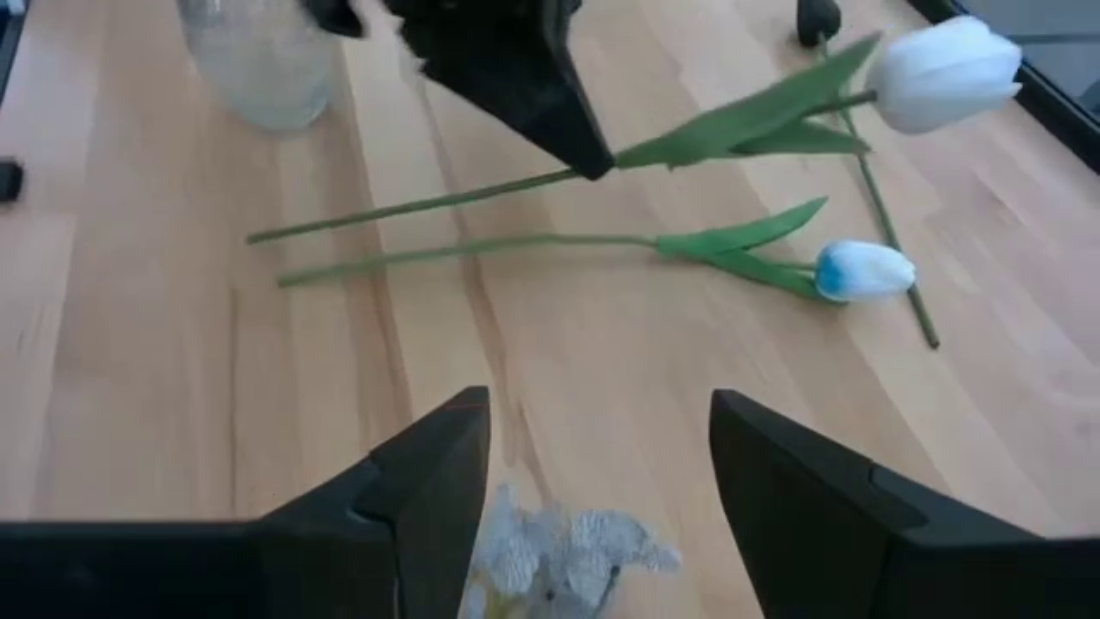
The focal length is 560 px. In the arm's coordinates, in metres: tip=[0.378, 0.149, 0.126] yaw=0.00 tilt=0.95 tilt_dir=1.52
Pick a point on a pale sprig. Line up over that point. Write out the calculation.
Pale sprig: at (559, 549)
Going straight down, the gripper lands at: (560, 524)
Offset right in the image ≈ -0.001 m
Offset up in the image ≈ -0.008 m
Image right, in the arm's axes = (cos(yaw), sin(yaw)) = (cos(0.00), sin(0.00)) = (1.000, 0.000)
Image up, in the arm's axes = (-sin(yaw), cos(yaw)) = (0.000, 1.000)
Move = offset right × image right + offset up × image up = -0.001 × (1.000, 0.000) + (-0.008) × (0.000, 1.000) = (-0.001, -0.008) m
Target = tip + move = (0.378, 0.149) + (-0.001, -0.008) = (0.377, 0.141) m
Length of the move = √((-0.001)² + (-0.008)²) = 0.008 m
Lined up already (within 0.02 m)? 0.008 < 0.02, so yes
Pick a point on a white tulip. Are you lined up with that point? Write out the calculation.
White tulip: at (937, 76)
Going straight down, the gripper lands at: (560, 524)
Offset right in the image ≈ 0.149 m
Offset up in the image ≈ 0.163 m
Image right, in the arm's axes = (cos(yaw), sin(yaw)) = (cos(0.00), sin(0.00)) = (1.000, 0.000)
Image up, in the arm's axes = (-sin(yaw), cos(yaw)) = (0.000, 1.000)
Move = offset right × image right + offset up × image up = 0.149 × (1.000, 0.000) + 0.163 × (0.000, 1.000) = (0.149, 0.163) m
Target = tip + move = (0.378, 0.149) + (0.149, 0.163) = (0.527, 0.312) m
Length of the move = √(0.149² + 0.163²) = 0.221 m
Lined up (within 0.02 m)? 0.221 ≥ 0.02, so no
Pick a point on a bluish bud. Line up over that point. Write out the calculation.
Bluish bud: at (860, 272)
Going straight down, the gripper lands at: (560, 524)
Offset right in the image ≈ 0.158 m
Offset up in the image ≈ 0.133 m
Image right, in the arm's axes = (cos(yaw), sin(yaw)) = (cos(0.00), sin(0.00)) = (1.000, 0.000)
Image up, in the arm's axes = (-sin(yaw), cos(yaw)) = (0.000, 1.000)
Move = offset right × image right + offset up × image up = 0.158 × (1.000, 0.000) + 0.133 × (0.000, 1.000) = (0.158, 0.133) m
Target = tip + move = (0.378, 0.149) + (0.158, 0.133) = (0.536, 0.282) m
Length of the move = √(0.158² + 0.133²) = 0.207 m
Lined up already (within 0.02 m)? 0.207 ≥ 0.02, so no
